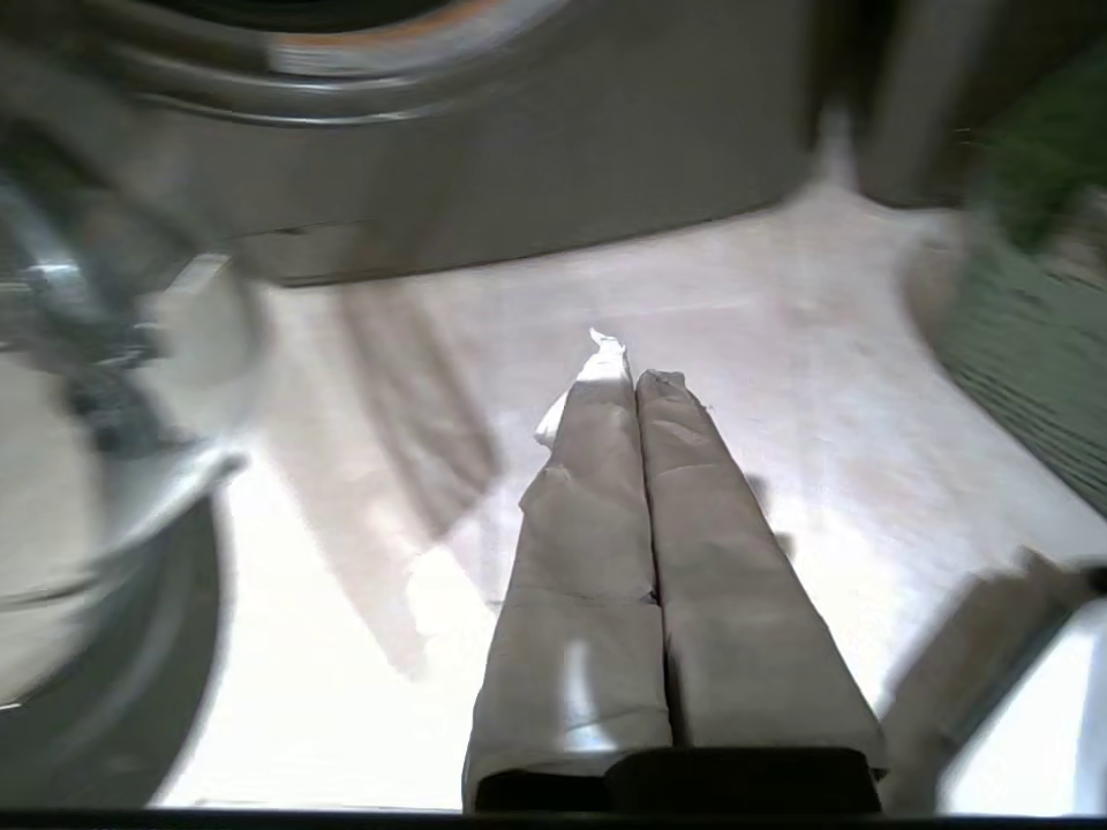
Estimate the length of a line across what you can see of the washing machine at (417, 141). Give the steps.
Physical size ≈ 51.5 cm
Opposite edges: (189, 141), (811, 141)
Apparent size = 811 - 189 = 622 px
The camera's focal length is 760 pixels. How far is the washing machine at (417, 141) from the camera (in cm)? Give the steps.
Distance = focal length × physical size / apparent size = 760 × 51.5 / 622 = 62.9 cm
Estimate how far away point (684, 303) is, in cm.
82.2
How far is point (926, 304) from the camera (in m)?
0.76
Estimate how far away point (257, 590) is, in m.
0.86
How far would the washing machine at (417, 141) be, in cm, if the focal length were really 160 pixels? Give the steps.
Distance = focal length × physical size / apparent size = 160 × 51.5 / 622 = 13.2 cm
